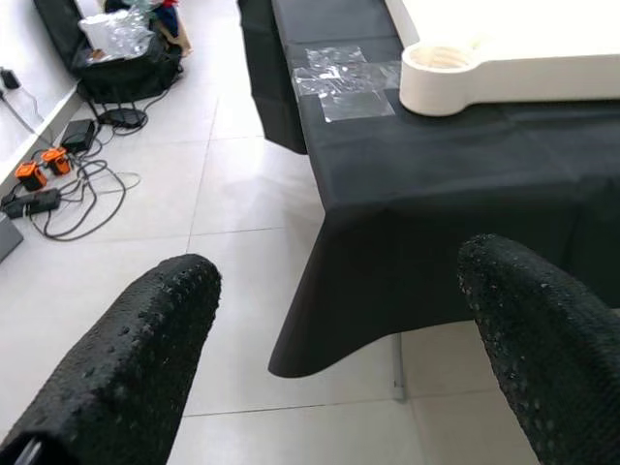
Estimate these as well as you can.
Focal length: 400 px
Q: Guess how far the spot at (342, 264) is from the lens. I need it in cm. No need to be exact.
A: 25 cm
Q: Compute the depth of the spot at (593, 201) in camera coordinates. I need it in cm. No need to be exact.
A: 24 cm
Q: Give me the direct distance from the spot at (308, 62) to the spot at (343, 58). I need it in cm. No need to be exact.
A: 3 cm
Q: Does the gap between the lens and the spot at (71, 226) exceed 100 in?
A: no
